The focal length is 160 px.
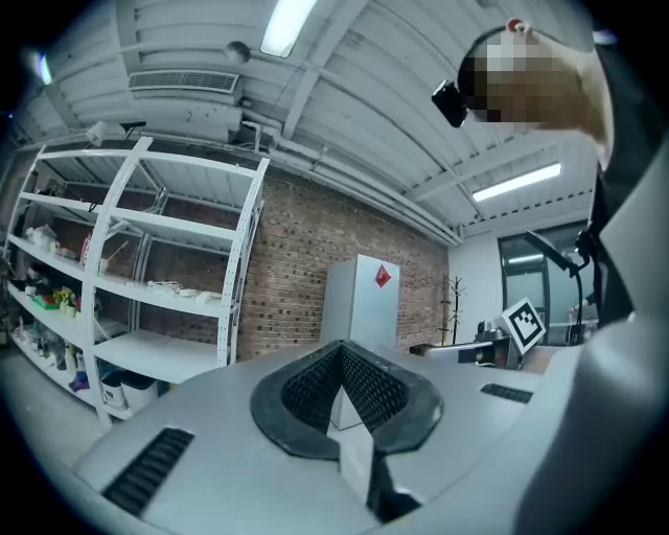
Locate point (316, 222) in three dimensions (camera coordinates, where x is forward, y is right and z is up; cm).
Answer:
(178.3, -24.1, 50.1)

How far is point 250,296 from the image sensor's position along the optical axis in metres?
1.354

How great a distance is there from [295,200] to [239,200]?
2.139ft

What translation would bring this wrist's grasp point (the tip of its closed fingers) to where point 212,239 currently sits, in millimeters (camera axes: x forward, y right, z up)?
(779, -837, 223)

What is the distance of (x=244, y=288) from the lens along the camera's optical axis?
4.379ft

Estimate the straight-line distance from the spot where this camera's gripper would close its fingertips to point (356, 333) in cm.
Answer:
113.9

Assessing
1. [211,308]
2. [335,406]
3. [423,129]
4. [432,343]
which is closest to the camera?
[211,308]

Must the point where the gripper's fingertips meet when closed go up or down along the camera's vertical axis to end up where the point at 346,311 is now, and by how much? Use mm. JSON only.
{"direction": "down", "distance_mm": 320}

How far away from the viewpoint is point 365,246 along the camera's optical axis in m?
2.090

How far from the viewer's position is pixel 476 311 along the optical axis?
8.537 ft

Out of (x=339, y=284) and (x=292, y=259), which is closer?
(x=339, y=284)

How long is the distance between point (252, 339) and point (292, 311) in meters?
0.466

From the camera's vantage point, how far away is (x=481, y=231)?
8.699ft

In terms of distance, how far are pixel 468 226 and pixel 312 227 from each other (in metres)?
3.490

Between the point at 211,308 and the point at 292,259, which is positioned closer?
the point at 211,308

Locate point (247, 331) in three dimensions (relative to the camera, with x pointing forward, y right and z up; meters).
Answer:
(1.291, -0.835, -0.623)

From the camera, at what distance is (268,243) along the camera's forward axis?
1.492m

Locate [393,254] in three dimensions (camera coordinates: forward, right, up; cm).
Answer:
(235.5, 87.3, 16.5)

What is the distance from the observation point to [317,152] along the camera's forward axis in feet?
4.514

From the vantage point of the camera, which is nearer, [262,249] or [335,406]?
[335,406]

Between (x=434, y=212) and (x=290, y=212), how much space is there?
8.943 feet

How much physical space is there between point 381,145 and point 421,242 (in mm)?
1936

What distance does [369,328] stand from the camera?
3.930 ft

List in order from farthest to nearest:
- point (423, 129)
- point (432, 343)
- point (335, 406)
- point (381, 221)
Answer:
point (432, 343)
point (381, 221)
point (423, 129)
point (335, 406)

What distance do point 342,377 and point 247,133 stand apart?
216.4 cm

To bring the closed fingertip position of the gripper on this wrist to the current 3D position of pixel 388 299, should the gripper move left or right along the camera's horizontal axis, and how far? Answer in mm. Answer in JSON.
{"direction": "right", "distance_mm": 443}

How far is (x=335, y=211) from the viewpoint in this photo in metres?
1.926
